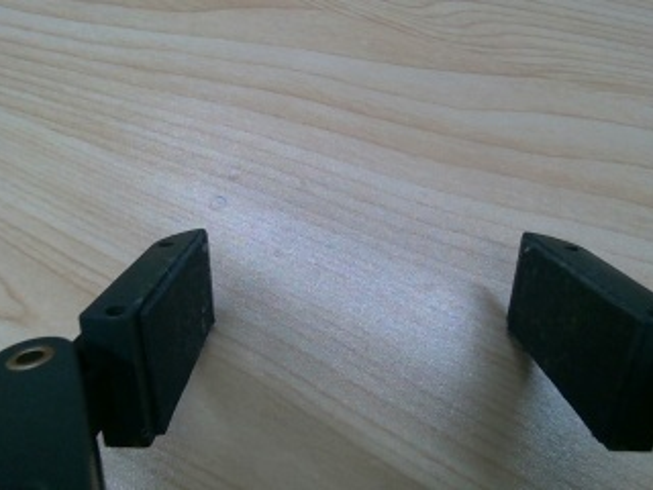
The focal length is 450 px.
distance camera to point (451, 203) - 119 millimetres.
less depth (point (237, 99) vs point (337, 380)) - Point (337, 380).
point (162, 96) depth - 137 millimetres.
